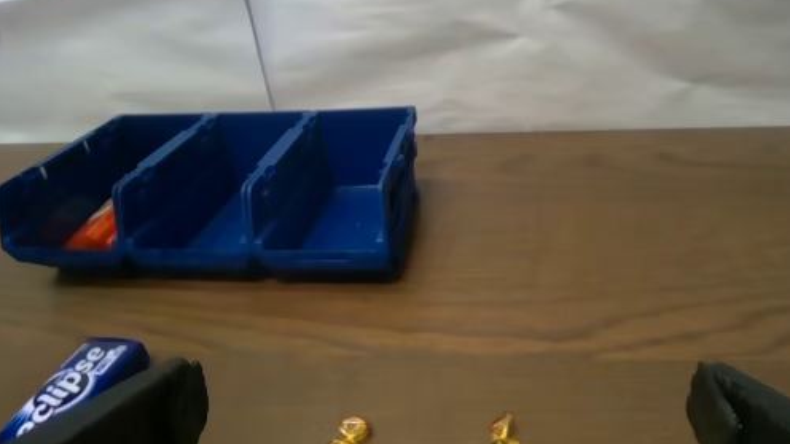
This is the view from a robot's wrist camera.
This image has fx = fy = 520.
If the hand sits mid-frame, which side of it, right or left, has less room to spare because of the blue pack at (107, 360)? left
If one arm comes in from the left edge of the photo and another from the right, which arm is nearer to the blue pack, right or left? left
